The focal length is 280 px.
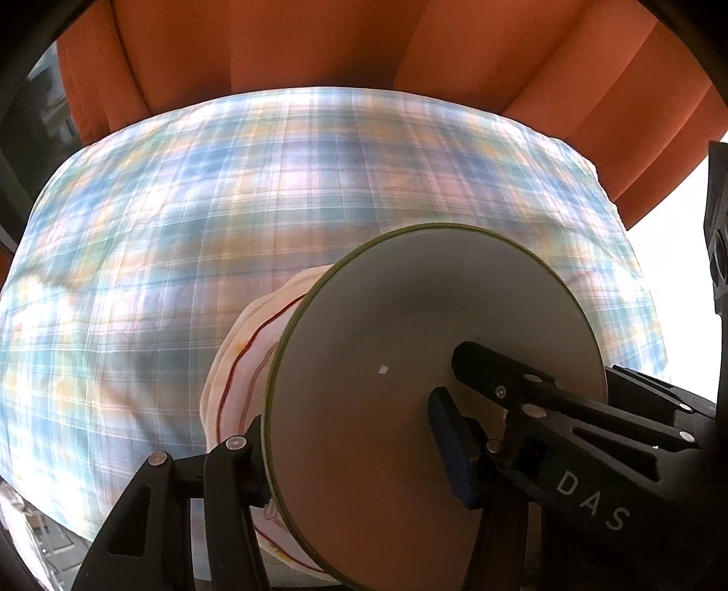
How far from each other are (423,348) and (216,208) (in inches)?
7.69

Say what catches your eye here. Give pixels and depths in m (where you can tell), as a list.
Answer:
- plaid-covered table (227, 204): 0.196 m
- orange curtain (318, 41)

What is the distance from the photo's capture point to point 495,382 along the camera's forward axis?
0.327 feet

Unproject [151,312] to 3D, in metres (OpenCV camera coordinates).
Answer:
(-0.153, -0.004, 0.157)

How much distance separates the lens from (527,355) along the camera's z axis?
0.360ft

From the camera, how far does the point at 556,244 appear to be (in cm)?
24.1

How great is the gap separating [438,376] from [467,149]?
0.944 ft

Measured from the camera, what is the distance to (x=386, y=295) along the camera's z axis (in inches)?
4.01

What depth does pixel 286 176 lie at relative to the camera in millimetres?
215

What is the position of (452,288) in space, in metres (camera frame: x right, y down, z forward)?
(0.035, -0.012, 0.109)

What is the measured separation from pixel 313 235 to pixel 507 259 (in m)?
0.14

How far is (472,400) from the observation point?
0.385ft

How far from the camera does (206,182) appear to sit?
0.20 meters

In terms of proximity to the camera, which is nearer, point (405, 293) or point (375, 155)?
point (405, 293)

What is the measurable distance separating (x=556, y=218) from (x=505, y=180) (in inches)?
3.01

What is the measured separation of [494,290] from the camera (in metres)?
0.11

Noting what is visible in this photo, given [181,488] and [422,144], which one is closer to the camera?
[181,488]

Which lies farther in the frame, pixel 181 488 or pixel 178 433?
pixel 178 433
